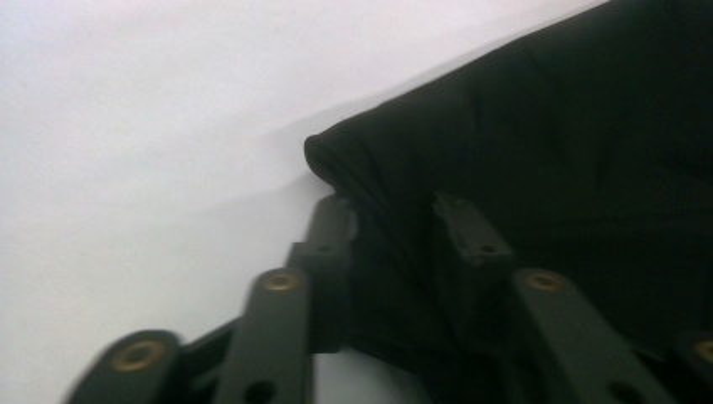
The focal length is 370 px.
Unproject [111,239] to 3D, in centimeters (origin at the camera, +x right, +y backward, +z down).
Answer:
(-6.8, -10.0, 1.0)

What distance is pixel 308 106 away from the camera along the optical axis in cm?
12.0

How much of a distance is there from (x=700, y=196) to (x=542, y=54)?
7.2 centimetres

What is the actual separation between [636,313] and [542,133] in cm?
6.0

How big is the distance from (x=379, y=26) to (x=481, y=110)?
1.94 inches

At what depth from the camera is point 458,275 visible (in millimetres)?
78

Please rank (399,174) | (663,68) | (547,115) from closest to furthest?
(399,174) → (547,115) → (663,68)

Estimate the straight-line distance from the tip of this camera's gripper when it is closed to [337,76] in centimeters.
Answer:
5.4

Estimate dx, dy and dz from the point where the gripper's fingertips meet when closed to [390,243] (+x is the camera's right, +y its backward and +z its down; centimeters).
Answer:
(-0.1, 1.9, 0.3)

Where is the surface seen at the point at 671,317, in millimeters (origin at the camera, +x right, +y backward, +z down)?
(90, -103, 33)

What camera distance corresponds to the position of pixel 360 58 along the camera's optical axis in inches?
5.04

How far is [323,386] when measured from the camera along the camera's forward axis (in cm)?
8.8

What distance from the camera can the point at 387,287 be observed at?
0.297 feet

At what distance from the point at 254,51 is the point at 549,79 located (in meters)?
0.103

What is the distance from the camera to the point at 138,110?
0.110 metres

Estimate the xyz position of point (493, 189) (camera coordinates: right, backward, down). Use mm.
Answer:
(41, -109, -4)

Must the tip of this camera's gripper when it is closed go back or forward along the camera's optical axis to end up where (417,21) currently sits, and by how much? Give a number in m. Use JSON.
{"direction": "forward", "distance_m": 0.023}

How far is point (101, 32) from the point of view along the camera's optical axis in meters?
0.113

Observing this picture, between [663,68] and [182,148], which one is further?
[663,68]

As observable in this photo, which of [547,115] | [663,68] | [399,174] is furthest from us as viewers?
[663,68]

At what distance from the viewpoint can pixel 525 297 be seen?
2.51 inches

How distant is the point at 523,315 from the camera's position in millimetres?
63

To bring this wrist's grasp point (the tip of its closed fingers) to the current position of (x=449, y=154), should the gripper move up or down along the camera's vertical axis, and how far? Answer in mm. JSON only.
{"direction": "up", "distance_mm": 22}

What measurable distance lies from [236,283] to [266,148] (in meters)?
0.042

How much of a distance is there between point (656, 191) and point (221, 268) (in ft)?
0.465
